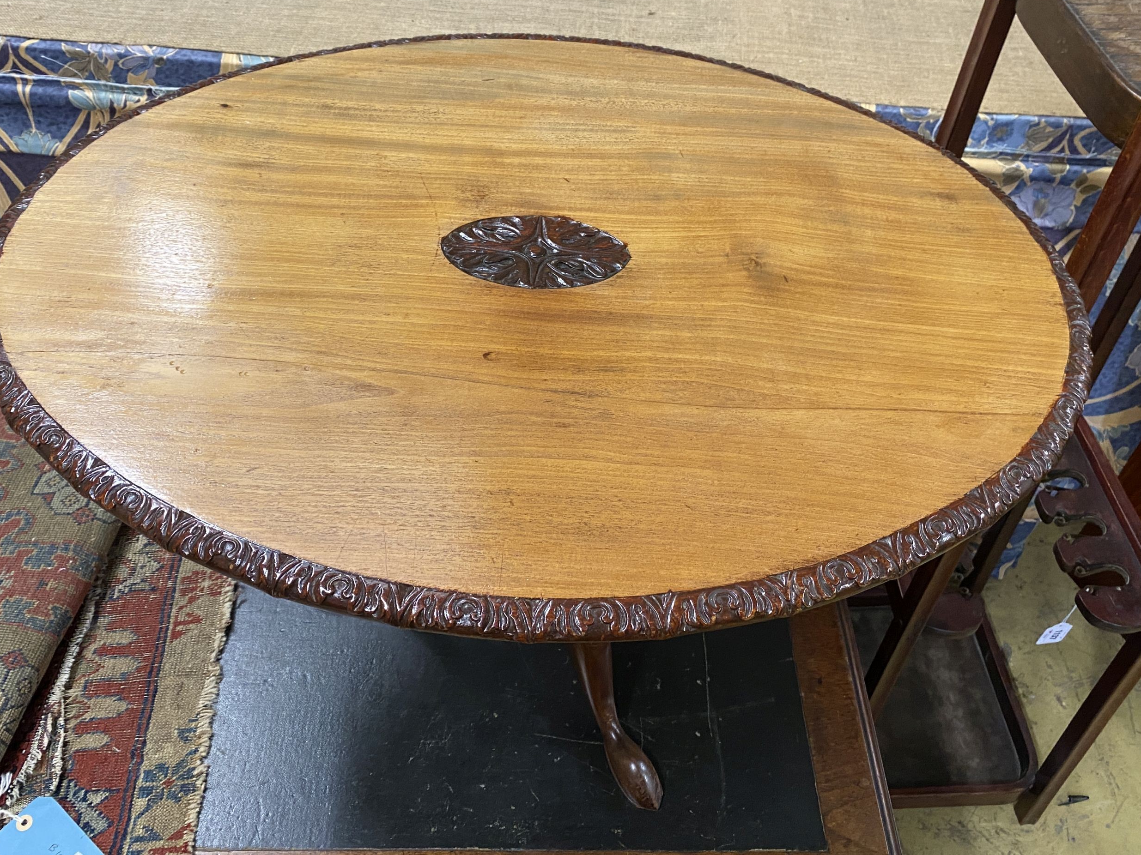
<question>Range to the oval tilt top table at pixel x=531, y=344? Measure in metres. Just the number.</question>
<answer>1.064</answer>
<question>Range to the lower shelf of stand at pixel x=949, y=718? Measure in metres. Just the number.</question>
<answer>1.612</answer>
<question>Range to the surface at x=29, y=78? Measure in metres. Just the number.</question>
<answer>1.588</answer>
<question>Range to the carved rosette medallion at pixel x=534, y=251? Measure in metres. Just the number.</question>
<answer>1.142</answer>
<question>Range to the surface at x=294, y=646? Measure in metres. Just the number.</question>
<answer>1.366</answer>
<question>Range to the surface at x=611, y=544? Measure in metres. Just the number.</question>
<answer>0.924</answer>
